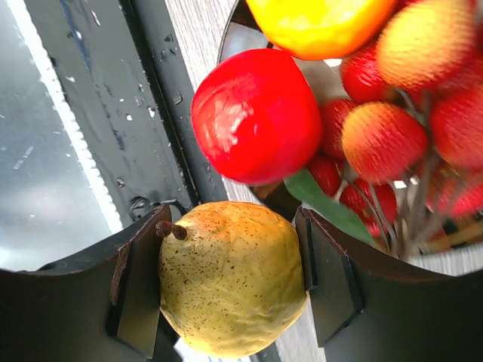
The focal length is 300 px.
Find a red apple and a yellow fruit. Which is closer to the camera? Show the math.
Red apple: pixel (256, 113), depth ≈ 14.8 cm
Yellow fruit: pixel (230, 279), depth ≈ 11.1 cm
Compare the depths: 11.1 < 14.8
Answer: yellow fruit
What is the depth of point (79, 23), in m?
0.267
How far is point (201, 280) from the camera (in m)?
0.111
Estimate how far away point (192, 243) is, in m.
0.116
